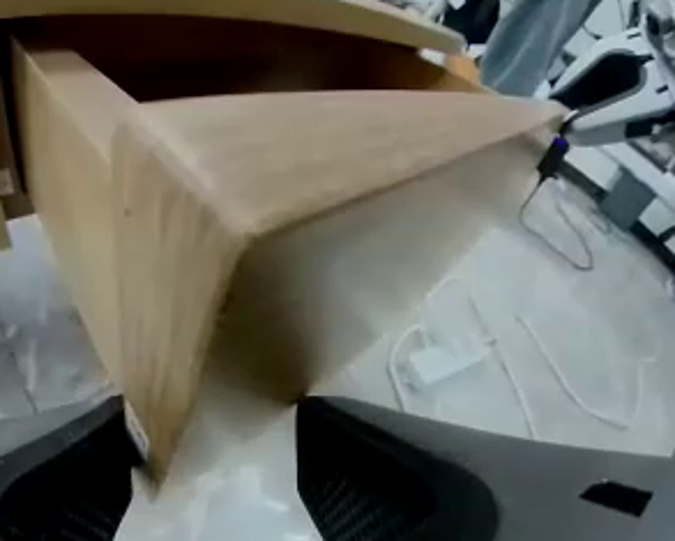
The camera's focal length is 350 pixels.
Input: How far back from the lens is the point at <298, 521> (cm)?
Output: 38.9 cm
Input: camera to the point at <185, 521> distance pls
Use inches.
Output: 12.9 in
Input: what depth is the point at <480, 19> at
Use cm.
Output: 206.3 cm
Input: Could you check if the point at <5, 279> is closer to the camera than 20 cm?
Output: no
